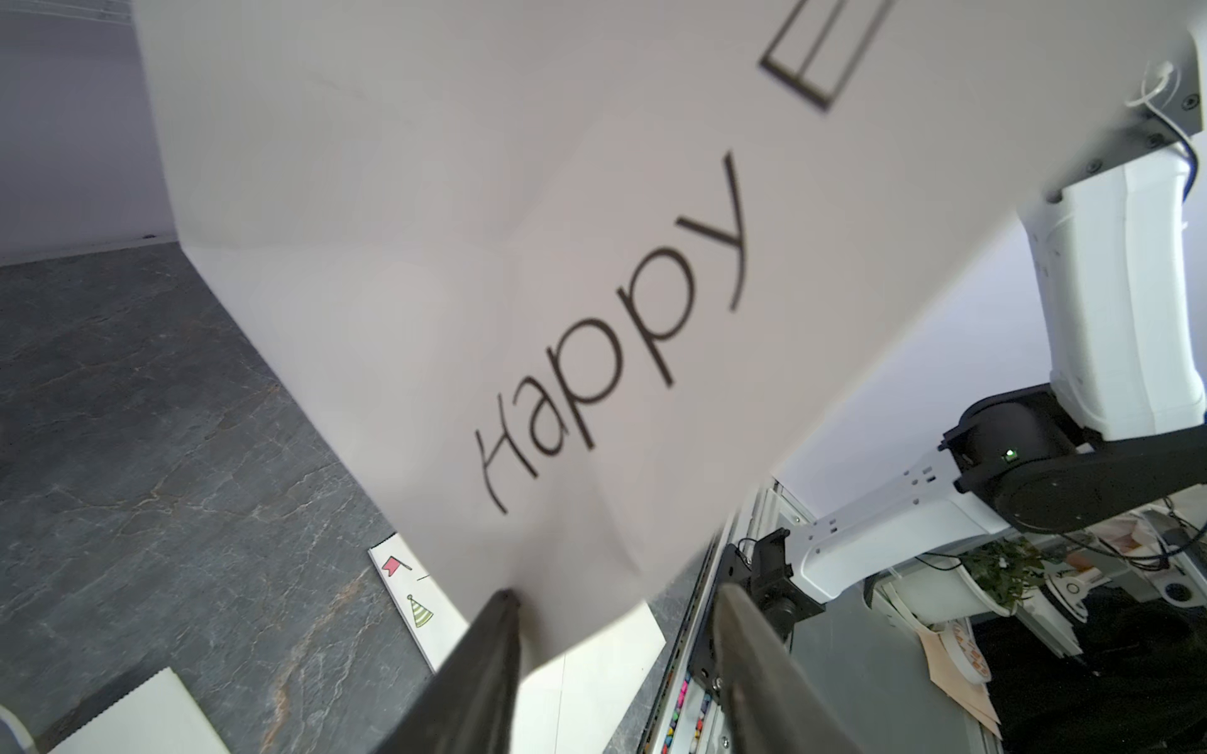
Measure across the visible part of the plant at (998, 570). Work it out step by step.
Real size: about 10.4 cm
Edges: (981, 587), (1030, 543)
Size in pixels = sqrt((1030 - 981)^2 + (587 - 543)^2) = 66 px
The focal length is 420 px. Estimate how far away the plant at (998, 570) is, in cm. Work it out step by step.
Depth = focal length * real size / size in pixels = 420 * 10.4 / 66 = 66.2 cm
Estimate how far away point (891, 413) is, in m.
0.669
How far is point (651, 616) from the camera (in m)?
0.494
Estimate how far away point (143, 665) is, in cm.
28.6
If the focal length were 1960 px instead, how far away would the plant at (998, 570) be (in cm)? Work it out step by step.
Depth = focal length * real size / size in pixels = 1960 * 10.4 / 66 = 308.8 cm
